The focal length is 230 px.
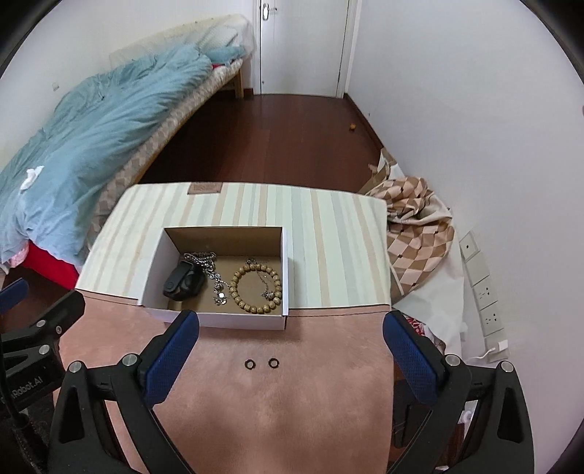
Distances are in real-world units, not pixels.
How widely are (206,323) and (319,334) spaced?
15.0cm

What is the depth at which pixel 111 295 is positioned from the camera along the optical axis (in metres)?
0.289

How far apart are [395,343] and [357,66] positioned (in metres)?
2.259

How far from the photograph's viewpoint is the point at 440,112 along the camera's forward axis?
652 millimetres

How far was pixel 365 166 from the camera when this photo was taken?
125.6 cm

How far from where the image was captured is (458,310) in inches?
21.40

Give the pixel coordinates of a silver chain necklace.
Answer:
(215, 277)

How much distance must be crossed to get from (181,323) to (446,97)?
1.049 meters

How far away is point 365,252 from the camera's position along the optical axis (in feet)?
1.187

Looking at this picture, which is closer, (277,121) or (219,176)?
(219,176)

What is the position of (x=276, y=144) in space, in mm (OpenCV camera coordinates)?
(-91, -665, 1338)

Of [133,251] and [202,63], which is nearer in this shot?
[133,251]

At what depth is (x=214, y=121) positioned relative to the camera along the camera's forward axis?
154.2 centimetres

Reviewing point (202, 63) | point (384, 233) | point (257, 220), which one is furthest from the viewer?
point (202, 63)

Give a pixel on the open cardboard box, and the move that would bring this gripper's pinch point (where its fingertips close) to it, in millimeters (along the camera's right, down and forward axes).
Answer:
(248,323), offset (-51, 53, 125)

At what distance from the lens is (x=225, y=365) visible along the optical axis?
0.255 meters

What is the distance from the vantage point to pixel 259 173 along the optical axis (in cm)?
116.3

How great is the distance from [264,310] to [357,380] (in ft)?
0.519

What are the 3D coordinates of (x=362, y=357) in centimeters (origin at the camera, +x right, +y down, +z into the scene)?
(9.8, 14.8, 26.6)

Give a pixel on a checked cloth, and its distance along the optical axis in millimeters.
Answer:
[416,226], 691 millimeters
